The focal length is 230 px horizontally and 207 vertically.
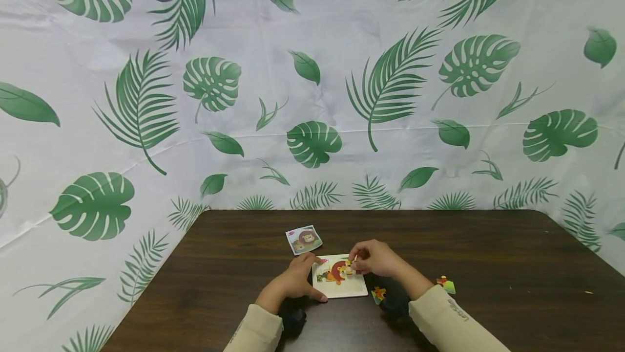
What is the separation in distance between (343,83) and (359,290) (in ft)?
1.66

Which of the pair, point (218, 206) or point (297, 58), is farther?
point (218, 206)

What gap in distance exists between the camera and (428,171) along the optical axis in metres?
0.65

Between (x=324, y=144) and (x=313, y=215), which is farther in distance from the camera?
(x=313, y=215)

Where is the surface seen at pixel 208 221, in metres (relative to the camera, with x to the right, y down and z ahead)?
(-0.301, 0.148, 0.693)

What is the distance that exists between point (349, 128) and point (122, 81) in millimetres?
499

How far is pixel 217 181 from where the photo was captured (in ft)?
2.31

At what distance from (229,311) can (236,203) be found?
1.164ft

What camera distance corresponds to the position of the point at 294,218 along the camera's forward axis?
694 millimetres

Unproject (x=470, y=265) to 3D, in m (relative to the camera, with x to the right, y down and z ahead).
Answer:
(0.363, 0.222, 0.525)

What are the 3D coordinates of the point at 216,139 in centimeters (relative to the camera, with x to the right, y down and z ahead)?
(-25.4, -11.2, 63.5)

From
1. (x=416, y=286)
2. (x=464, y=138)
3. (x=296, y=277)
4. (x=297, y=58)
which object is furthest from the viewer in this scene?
(x=464, y=138)

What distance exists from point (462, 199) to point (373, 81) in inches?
18.25

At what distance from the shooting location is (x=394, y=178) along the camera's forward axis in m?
0.67

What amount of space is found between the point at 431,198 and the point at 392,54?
0.45 meters

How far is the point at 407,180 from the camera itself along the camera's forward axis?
668mm

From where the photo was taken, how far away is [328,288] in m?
0.49

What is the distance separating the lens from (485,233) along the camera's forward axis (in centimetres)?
61.5

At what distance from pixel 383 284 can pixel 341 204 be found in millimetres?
282

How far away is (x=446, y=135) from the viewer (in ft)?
1.97

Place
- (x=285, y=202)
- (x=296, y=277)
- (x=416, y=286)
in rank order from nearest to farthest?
(x=416, y=286) < (x=296, y=277) < (x=285, y=202)

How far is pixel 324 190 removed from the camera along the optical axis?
27.67 inches

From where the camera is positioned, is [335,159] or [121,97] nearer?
[121,97]
